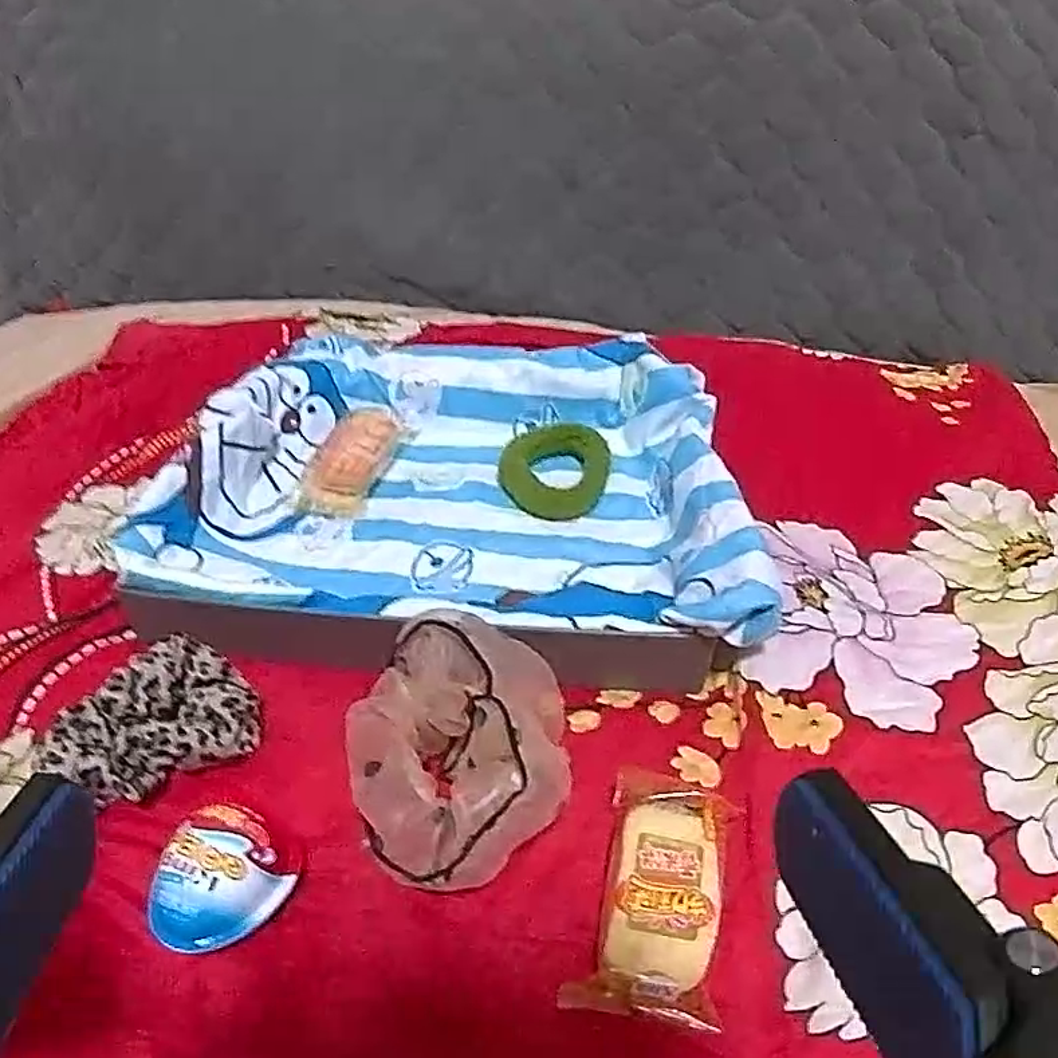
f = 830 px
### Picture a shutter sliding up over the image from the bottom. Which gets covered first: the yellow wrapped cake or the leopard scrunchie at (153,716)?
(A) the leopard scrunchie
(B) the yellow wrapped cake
(B)

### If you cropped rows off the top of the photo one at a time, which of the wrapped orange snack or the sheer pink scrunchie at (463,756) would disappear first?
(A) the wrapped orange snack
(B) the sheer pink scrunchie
(A)

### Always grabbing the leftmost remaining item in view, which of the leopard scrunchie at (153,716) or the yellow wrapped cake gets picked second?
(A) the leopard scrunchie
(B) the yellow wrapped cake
(B)

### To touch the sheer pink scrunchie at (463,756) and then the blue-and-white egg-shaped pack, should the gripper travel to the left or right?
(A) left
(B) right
(A)

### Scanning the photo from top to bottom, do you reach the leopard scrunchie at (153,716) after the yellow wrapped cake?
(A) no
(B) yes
(A)

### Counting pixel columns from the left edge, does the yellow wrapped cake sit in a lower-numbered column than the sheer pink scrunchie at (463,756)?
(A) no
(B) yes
(A)

